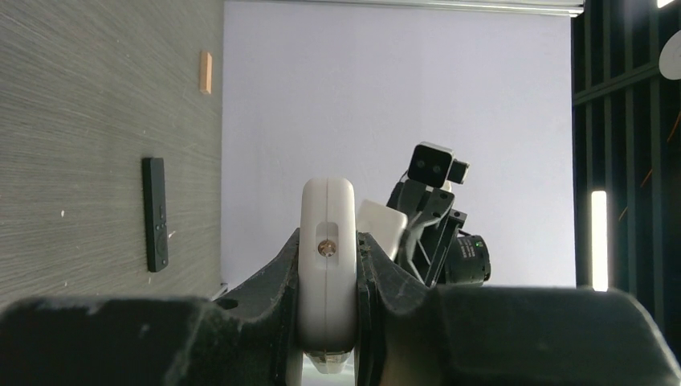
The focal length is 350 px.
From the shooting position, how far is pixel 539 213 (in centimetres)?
90.9

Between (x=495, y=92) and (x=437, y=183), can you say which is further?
(x=495, y=92)

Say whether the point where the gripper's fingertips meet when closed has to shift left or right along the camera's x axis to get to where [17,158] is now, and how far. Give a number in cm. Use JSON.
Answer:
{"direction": "left", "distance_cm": 23.5}

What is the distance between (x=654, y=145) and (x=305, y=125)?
208.7 centimetres

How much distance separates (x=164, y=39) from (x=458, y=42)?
2.332 ft

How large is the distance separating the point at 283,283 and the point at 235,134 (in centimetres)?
81.9

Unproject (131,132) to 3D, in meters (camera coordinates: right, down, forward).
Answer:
(-0.250, -0.074, 0.412)

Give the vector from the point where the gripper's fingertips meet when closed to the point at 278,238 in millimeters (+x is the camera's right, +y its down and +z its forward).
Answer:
(-151, 92, 710)

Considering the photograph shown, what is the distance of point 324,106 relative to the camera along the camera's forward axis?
87.1cm

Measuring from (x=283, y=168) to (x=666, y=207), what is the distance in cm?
214.2

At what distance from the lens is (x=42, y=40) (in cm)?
27.6

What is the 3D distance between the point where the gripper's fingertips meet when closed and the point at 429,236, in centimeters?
20.3

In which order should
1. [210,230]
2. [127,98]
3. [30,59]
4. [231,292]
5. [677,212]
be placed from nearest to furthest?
[231,292]
[30,59]
[127,98]
[210,230]
[677,212]

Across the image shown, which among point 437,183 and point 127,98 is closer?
point 437,183

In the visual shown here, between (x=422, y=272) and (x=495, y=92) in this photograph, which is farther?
(x=495, y=92)

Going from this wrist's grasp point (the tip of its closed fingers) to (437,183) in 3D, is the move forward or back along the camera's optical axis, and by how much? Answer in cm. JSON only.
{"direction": "forward", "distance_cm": 22.5}

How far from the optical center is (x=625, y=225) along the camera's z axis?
208.0 centimetres

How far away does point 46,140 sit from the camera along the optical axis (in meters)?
0.28

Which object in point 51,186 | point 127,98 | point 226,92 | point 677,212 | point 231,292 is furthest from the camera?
point 677,212

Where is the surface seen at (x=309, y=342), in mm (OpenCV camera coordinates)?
(-8, 40, 93)

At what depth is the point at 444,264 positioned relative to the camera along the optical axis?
0.39 m

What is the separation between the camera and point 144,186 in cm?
44.0

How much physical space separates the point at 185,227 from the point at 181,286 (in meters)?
0.10

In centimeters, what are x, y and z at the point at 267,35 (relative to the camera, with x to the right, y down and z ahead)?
(-18.1, -39.5, 86.4)

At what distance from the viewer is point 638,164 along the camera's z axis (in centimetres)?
200.0

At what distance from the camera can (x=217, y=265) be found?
2.590ft
